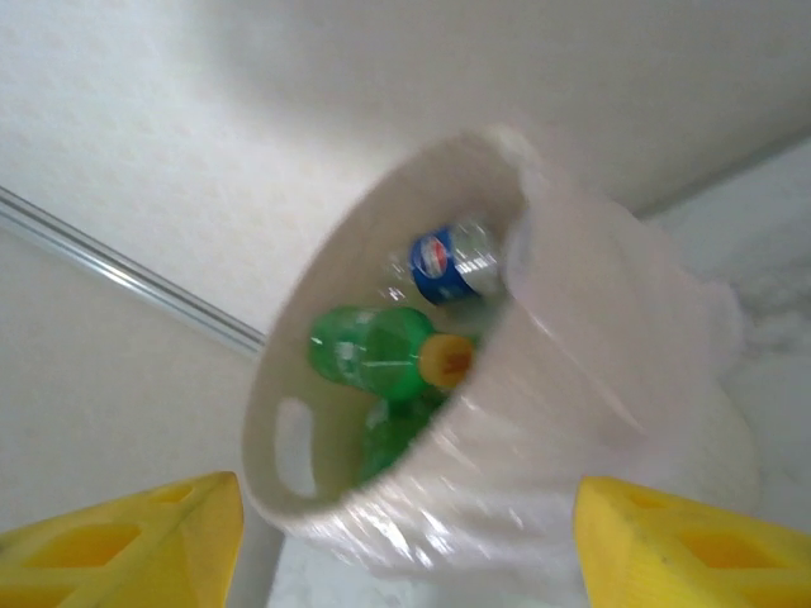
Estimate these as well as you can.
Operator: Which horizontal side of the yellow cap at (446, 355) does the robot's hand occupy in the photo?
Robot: Left.
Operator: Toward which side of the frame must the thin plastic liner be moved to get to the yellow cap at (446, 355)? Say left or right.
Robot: Left.
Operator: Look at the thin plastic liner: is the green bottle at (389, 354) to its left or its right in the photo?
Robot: Left.
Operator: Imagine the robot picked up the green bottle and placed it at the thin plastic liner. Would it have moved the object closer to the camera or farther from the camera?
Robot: Closer.
